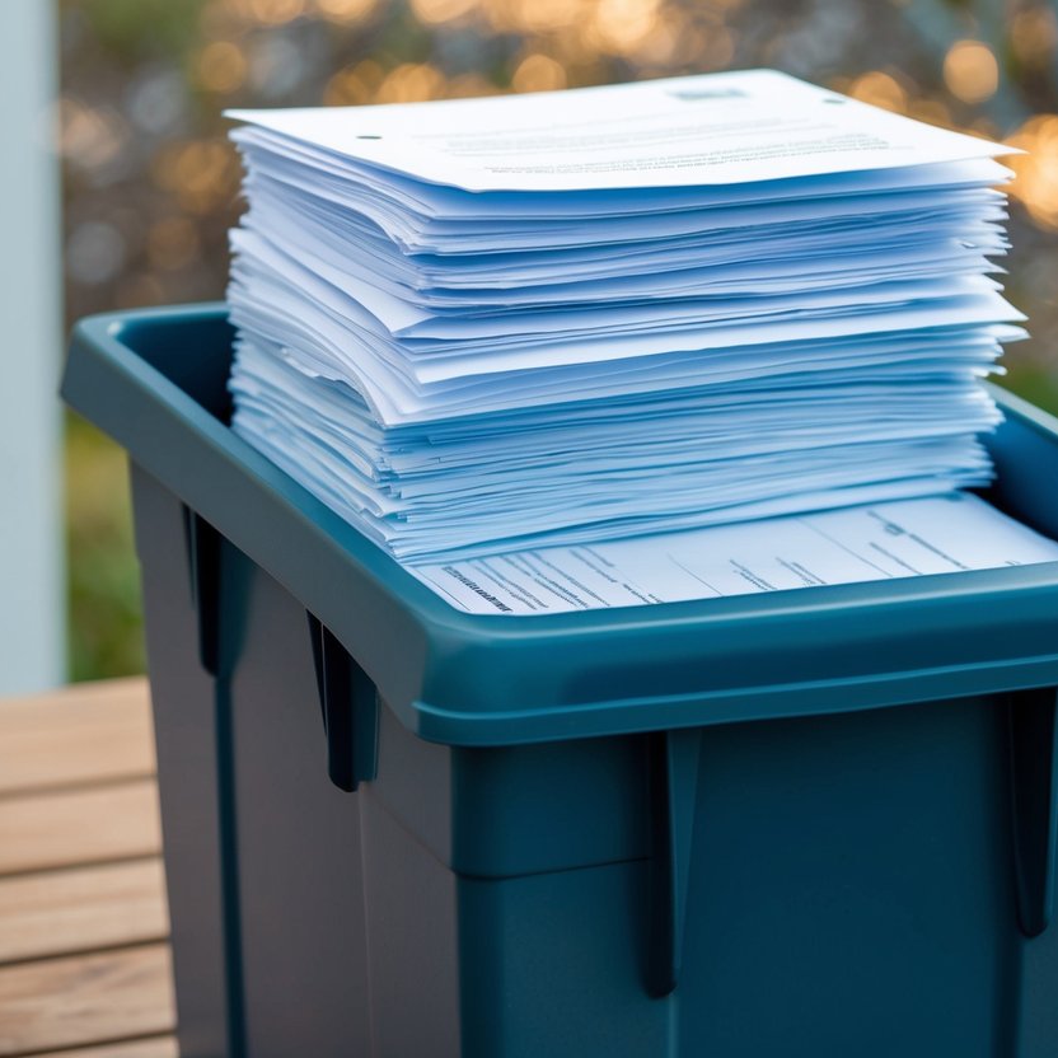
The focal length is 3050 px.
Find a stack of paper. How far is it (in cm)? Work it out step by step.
Pixel: (612, 312)
Edge pixels: (235, 318), (1001, 299)
Size in pixels = sqrt((1001 - 235)^2 + (318 - 299)^2) = 766 px
Actual size: about 27.7 cm
Depth = focal length * actual size / size in pixels = 3050 * 27.7 / 766 = 110.3 cm
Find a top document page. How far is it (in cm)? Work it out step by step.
Pixel: (628, 137)
Edge pixels: (228, 113), (1011, 150)
Size in pixels = sqrt((1011 - 228)^2 + (150 - 113)^2) = 784 px
Actual size: about 29.5 cm
Depth = focal length * actual size / size in pixels = 3050 * 29.5 / 784 = 114.8 cm
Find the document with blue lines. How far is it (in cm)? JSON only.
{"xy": [744, 557], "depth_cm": 110.5}
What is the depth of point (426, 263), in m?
1.050
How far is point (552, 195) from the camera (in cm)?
105.6
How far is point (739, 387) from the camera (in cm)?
111.5
